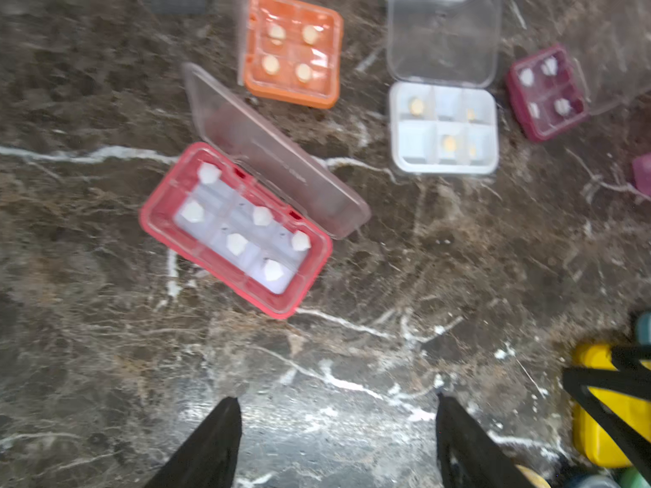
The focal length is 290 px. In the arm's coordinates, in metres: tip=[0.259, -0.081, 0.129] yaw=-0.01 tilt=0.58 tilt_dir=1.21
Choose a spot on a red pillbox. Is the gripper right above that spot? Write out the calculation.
Red pillbox: at (237, 232)
Where the gripper would land: (301, 338)
Offset right in the picture ≈ -0.046 m
Offset up in the picture ≈ 0.073 m
Picture right, in the arm's axes = (cos(yaw), sin(yaw)) = (cos(-0.01), sin(-0.01)) = (1.000, -0.010)
Picture up, in the arm's axes = (-sin(yaw), cos(yaw)) = (0.010, 1.000)
Move = offset right × picture right + offset up × picture up = -0.046 × (1.000, -0.010) + 0.073 × (0.010, 1.000) = (-0.045, 0.073) m
Goal = tip + move = (0.259, -0.081) + (-0.045, 0.073) = (0.214, -0.008) m
Distance to move = √((-0.045)² + 0.073²) = 0.086 m
Lined up (within 0.02 m)? 0.086 ≥ 0.02, so no
